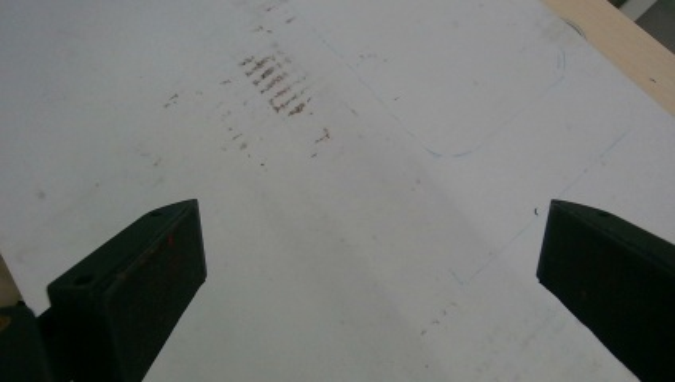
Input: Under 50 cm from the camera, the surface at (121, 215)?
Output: Yes
